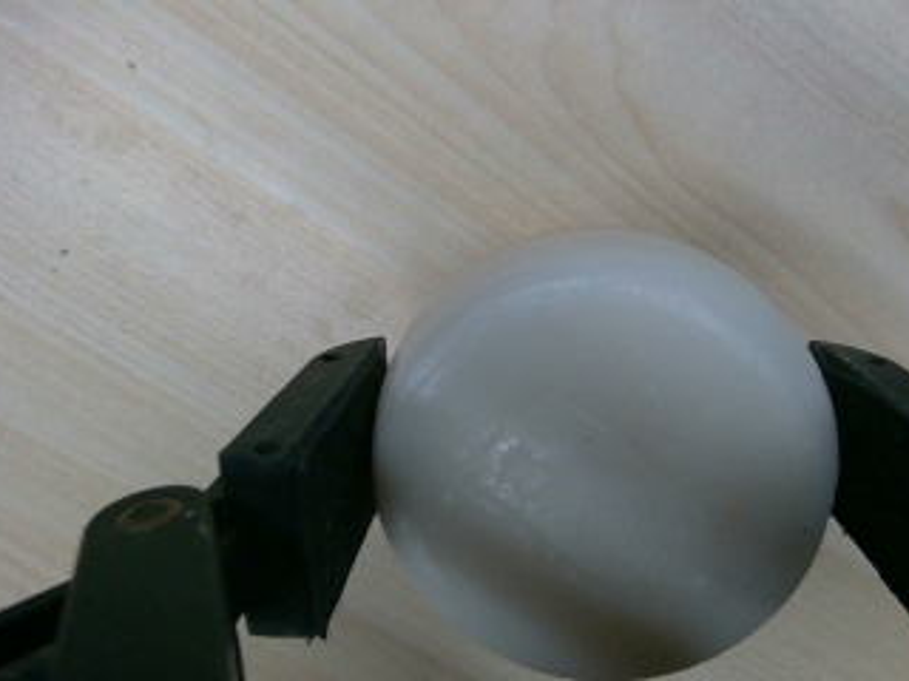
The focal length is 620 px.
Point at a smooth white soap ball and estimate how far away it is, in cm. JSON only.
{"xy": [606, 461], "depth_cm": 7.2}
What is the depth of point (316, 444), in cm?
6.9
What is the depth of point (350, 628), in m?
0.160
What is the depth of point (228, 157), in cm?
13.2
